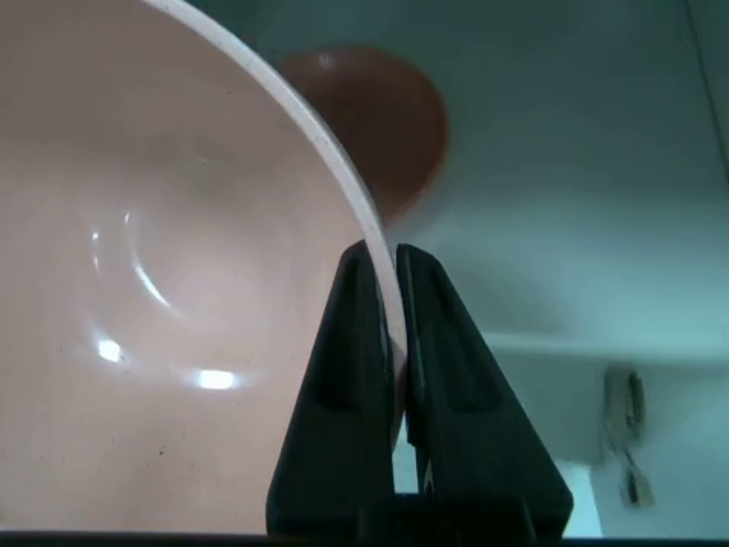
Would you say the spot at column 471, row 243 is behind the spot at column 46, row 353, depth-wise, from the camera's view? Format: JSON -> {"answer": true}
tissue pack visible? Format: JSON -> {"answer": false}
What's the range from the camera to the spot at column 675, row 438? I need it in mm. Format: JSON -> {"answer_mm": 314}
